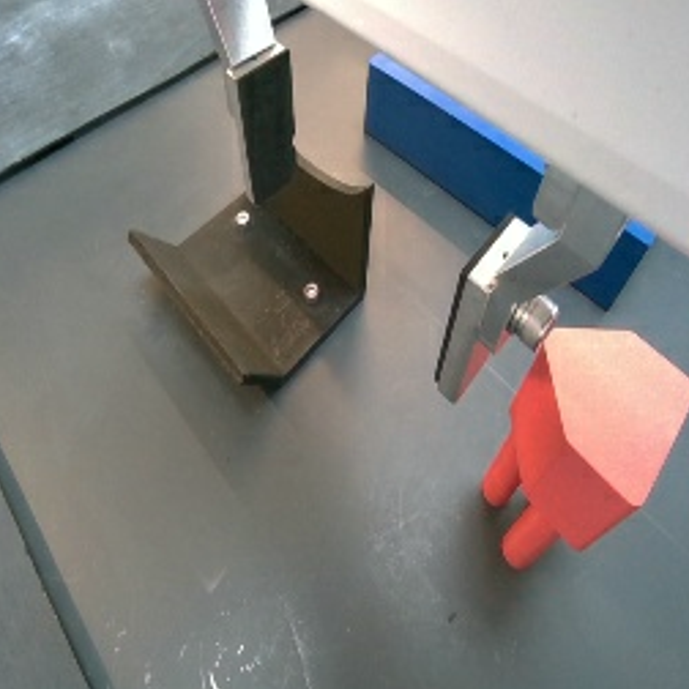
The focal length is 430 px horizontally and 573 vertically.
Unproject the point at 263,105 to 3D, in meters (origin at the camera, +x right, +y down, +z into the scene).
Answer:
(-0.027, -0.061, 0.144)

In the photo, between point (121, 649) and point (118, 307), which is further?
point (118, 307)

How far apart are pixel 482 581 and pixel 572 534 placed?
70mm

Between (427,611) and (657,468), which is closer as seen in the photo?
(657,468)

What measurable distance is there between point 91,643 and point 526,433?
21.9 cm

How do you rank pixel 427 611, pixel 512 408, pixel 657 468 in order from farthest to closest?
pixel 427 611
pixel 512 408
pixel 657 468

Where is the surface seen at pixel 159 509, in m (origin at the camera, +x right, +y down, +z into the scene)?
(-0.103, 0.069, 0.234)

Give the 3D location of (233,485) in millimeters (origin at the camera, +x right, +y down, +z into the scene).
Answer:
(-63, 60, 242)

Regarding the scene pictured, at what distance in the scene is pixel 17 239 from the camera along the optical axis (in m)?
0.32

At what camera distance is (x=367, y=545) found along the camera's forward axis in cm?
23.0

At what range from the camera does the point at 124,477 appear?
24.1cm

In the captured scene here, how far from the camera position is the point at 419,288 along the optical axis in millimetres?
309

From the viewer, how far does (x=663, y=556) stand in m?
0.23

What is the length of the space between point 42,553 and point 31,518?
18 mm

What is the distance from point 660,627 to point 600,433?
0.418 feet

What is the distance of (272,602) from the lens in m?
0.22

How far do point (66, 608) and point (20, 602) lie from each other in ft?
0.07

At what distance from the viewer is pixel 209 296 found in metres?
0.28

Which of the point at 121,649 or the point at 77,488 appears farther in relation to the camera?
the point at 77,488

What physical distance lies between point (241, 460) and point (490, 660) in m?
0.15

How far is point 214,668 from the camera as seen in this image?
20.2cm

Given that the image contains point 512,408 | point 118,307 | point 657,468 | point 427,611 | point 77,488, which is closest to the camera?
point 657,468

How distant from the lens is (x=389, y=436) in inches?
10.17
